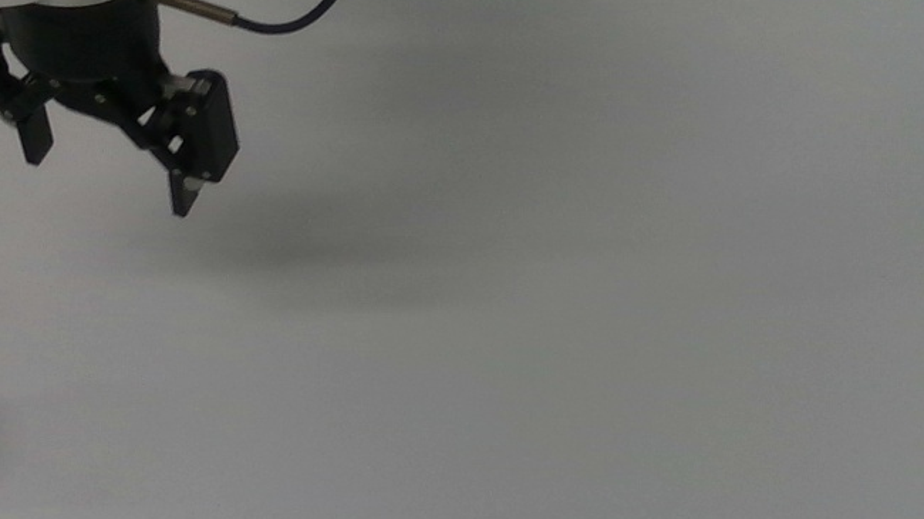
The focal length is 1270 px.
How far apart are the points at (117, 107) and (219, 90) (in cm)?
5.3
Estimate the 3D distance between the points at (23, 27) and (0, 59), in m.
0.106
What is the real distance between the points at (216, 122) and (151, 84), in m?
0.039
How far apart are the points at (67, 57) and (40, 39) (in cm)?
1.4
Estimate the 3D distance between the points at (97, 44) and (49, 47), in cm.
2.3
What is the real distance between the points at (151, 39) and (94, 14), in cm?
4.4
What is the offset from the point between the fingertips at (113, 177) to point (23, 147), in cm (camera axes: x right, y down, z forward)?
-4.7, -1.5, -1.4
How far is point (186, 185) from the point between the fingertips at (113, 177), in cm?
5.7
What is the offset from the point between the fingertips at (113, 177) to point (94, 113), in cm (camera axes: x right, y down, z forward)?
0.6, -2.4, -6.1
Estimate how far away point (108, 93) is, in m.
0.651
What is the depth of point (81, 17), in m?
0.586
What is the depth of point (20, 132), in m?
0.713
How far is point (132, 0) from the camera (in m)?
0.596
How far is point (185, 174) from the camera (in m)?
0.693
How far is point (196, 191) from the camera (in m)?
0.716
